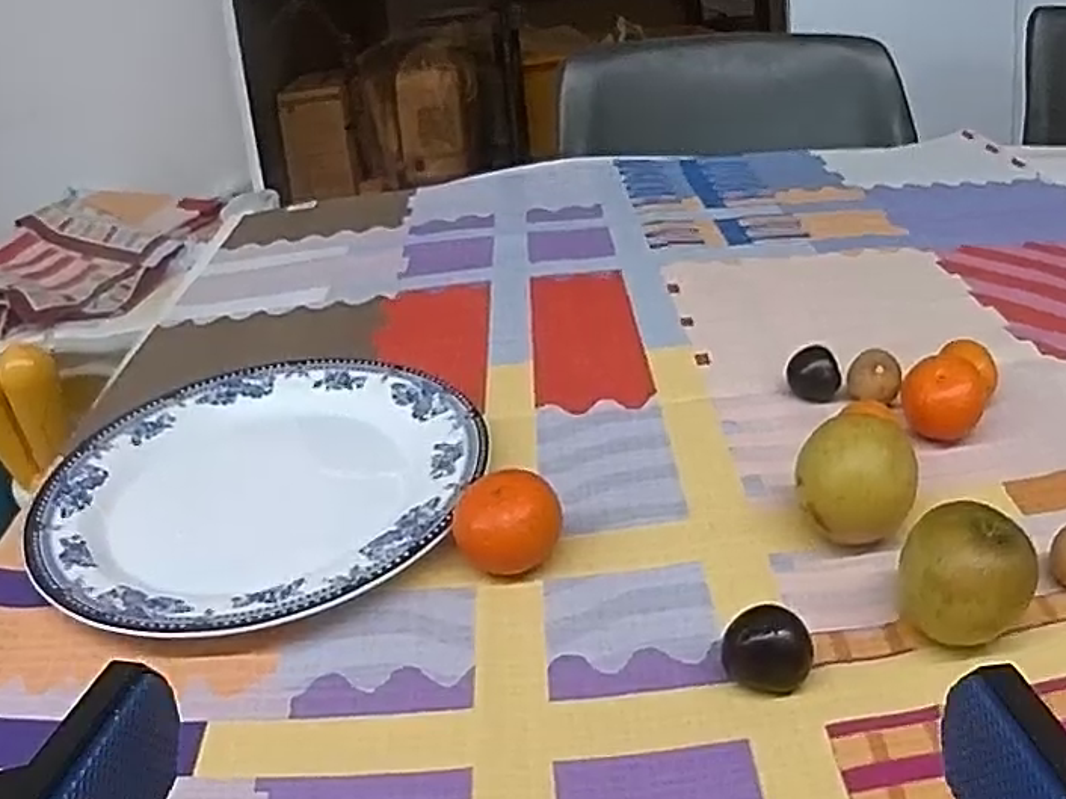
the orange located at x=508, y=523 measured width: 4.1 centimetres
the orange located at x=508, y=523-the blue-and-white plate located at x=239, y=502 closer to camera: The orange
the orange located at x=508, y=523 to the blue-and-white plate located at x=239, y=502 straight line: 14.3 centimetres
